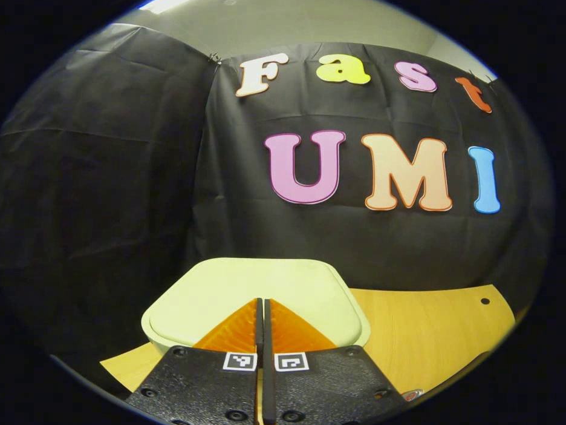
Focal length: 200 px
<question>Verify: the point at x=195, y=232 has smaller depth from the camera than the point at x=369, y=153.</question>
<answer>nope</answer>
<question>how far away is the point at x=302, y=120 from the point at x=369, y=153
Answer in a sentence.</question>
<answer>The straight-line distance between the point at x=369, y=153 and the point at x=302, y=120 is 27.9 centimeters.</answer>
<question>Is the point at x=120, y=118 set back farther from the camera than the point at x=156, y=151?</question>
<answer>nope</answer>
<question>Give the depth of the point at x=302, y=120 relative to the camera. Answer in a sentence.</question>
<answer>From the lens, the point at x=302, y=120 is about 64.0 centimeters away.</answer>
<question>In this picture, how far from the camera is the point at x=349, y=226? Answer in a sentence.</question>
<answer>From where the picture was taken, the point at x=349, y=226 is about 63.5 centimeters away.</answer>
<question>What is the distance between the point at x=321, y=88 and the point at x=349, y=226, measured point to point? Answer in a sentence.</question>
<answer>Going straight from the point at x=321, y=88 to the point at x=349, y=226 covers 61.8 centimeters.</answer>
<question>Can you estimate how far the point at x=195, y=232 is from the point at x=156, y=151? Answer in a sentence.</question>
<answer>The distance of the point at x=156, y=151 from the point at x=195, y=232 is about 45.9 centimeters.</answer>
